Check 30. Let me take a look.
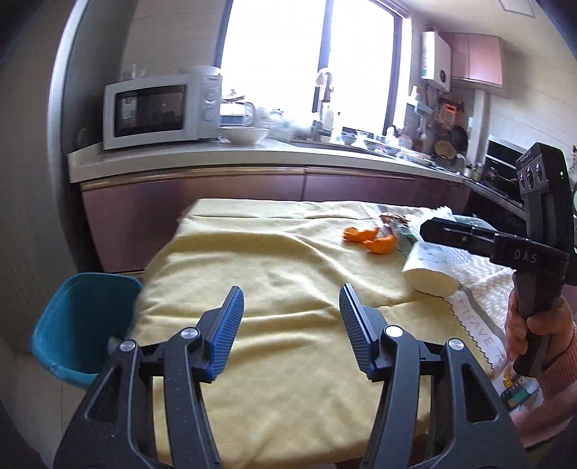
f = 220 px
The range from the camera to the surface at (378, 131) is 62.8 inches.
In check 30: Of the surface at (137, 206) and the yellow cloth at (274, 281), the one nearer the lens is the yellow cloth at (274, 281).
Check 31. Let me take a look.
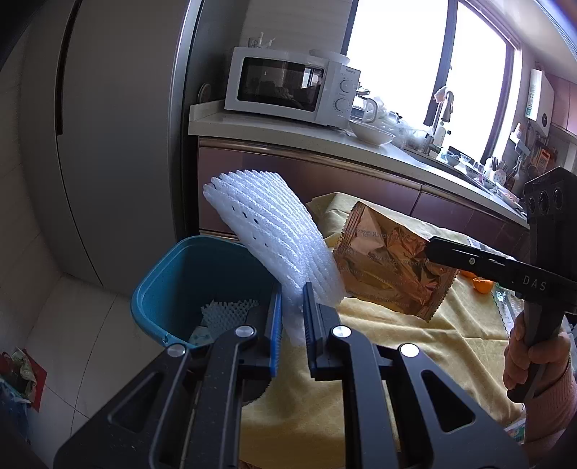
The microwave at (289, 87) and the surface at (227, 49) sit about 13.1 inches from each other.
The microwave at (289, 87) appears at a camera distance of 24.8 inches.
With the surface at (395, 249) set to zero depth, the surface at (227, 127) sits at 14.2 inches.
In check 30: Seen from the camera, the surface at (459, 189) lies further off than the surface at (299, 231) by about 35.2 inches.
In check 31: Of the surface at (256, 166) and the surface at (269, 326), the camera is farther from the surface at (256, 166).
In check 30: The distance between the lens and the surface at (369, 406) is 5.0 inches.
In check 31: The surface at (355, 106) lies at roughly 36.9 inches from the camera.
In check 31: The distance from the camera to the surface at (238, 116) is 25.0 inches.
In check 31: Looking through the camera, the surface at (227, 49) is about 24.3 inches away.
